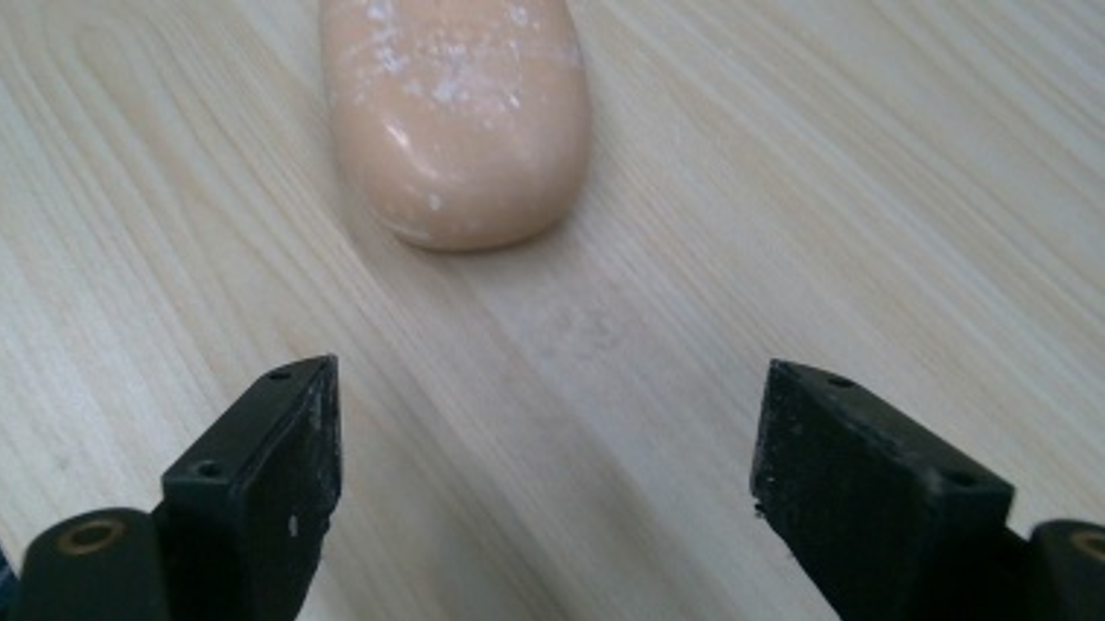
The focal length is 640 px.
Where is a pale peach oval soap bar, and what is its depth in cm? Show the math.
Pixel: (453, 74)
Opposite edges: (333, 125), (587, 125)
Size in pixels = 587 - 333 = 254 px
Real size: about 5.4 cm
Depth = focal length * real size / size in pixels = 640 * 5.4 / 254 = 13.6 cm
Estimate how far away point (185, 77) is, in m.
0.157
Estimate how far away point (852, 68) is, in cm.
17.0
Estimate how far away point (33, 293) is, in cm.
13.8
